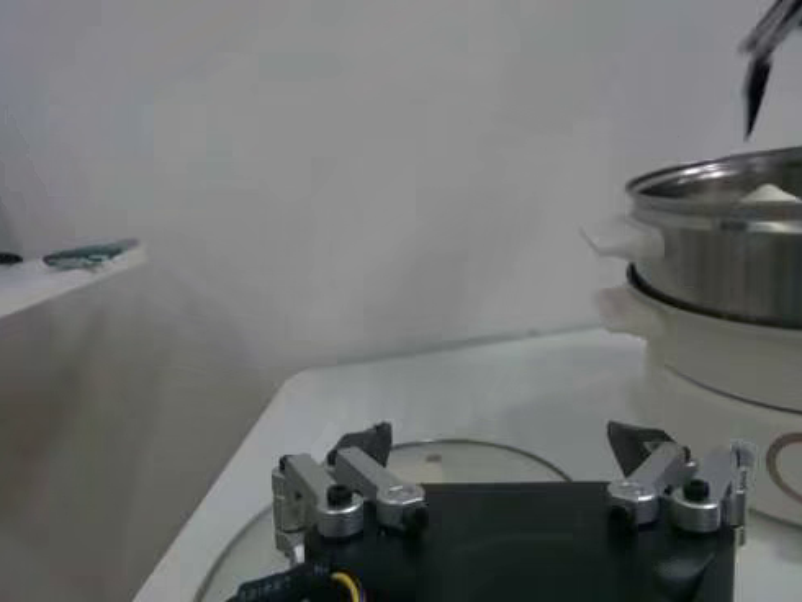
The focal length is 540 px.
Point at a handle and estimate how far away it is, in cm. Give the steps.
Location: (619, 238)
Edges: (585, 238), (663, 238)
Size in the image = 663 - 585 = 78 px
Actual size ≈ 5.5 cm
Distance from the camera = focal length * actual size / size in the image = 540 * 5.5 / 78 = 38.1 cm
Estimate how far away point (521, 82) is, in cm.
63.9
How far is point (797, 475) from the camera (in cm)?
32.5
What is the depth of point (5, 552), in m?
0.82
